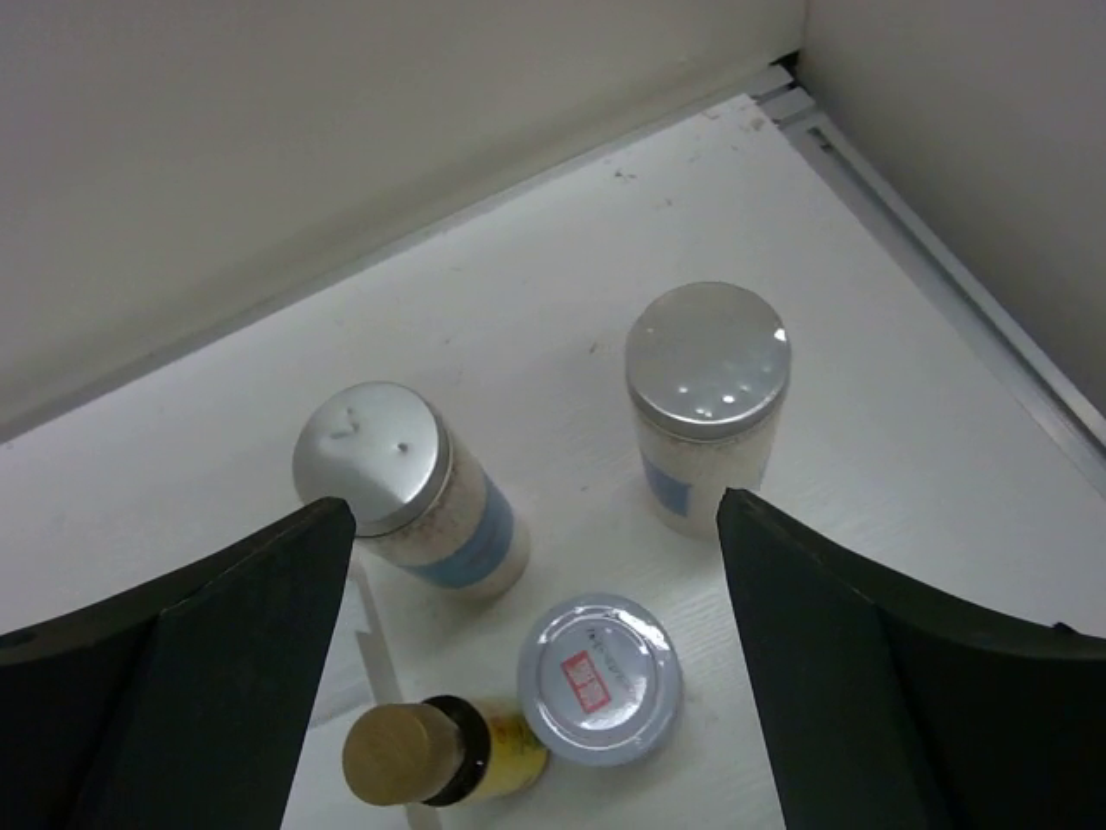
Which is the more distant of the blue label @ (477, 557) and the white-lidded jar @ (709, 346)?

the blue label

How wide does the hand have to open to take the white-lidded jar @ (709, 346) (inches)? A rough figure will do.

2 inches

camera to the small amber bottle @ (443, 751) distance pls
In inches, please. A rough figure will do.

8 inches

